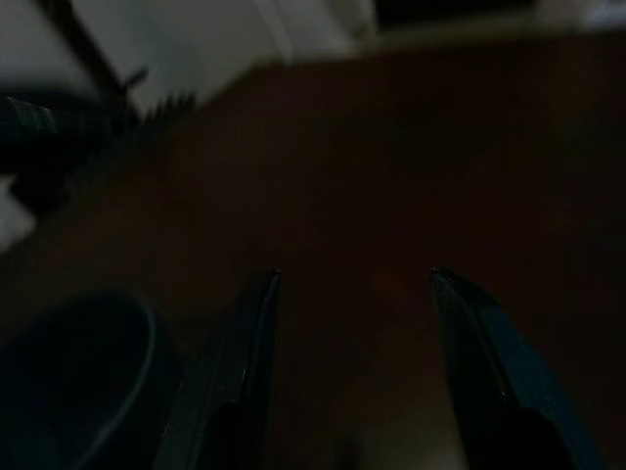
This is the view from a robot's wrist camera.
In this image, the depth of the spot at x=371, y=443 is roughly 0.160 meters.
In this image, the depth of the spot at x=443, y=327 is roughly 0.099 meters.
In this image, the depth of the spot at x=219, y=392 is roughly 0.068 meters.
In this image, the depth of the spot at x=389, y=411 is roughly 0.166 meters.
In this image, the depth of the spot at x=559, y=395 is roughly 0.067 meters.
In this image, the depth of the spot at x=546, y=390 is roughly 0.068 meters.
